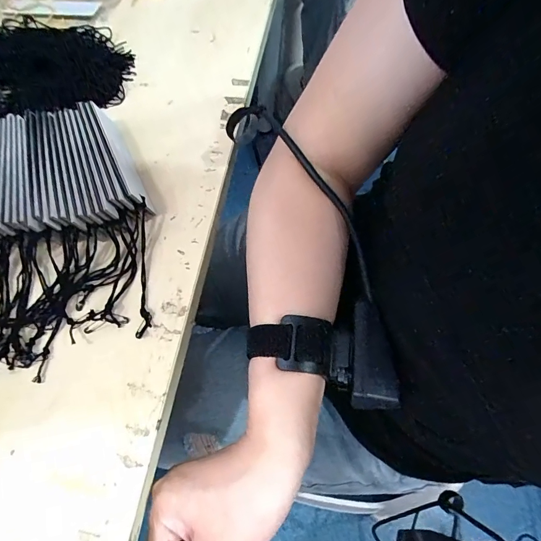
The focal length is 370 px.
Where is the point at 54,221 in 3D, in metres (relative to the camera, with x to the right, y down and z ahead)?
(-0.161, -0.036, 0.262)

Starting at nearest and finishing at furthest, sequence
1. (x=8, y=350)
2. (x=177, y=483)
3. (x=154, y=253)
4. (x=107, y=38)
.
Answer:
1. (x=177, y=483)
2. (x=8, y=350)
3. (x=154, y=253)
4. (x=107, y=38)

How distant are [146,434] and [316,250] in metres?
0.162

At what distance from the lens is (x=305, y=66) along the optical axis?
1.323 m

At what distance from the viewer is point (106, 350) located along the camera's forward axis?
0.236 meters

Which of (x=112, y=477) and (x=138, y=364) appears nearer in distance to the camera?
(x=112, y=477)

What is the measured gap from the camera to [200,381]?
0.391 m

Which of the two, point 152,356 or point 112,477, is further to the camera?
point 152,356

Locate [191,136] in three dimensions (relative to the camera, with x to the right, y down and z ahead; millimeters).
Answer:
(-78, -125, 364)

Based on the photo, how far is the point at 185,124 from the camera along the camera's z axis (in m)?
0.377

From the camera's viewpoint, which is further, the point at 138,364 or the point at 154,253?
the point at 154,253

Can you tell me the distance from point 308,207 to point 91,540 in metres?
0.242

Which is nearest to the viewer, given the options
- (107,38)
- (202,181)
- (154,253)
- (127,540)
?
(127,540)

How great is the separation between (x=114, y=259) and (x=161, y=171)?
0.100 metres

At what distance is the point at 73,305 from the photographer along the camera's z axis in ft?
0.819

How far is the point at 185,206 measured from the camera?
1.017 feet

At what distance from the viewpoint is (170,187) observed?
0.322m

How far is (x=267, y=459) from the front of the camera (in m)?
0.202

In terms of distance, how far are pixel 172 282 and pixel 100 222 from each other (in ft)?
0.236

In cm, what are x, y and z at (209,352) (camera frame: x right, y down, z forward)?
(-7.2, 9.7, 41.8)

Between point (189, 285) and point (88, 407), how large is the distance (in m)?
0.107

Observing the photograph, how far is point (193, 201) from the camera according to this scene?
0.315 meters

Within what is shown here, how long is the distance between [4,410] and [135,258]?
13.4cm
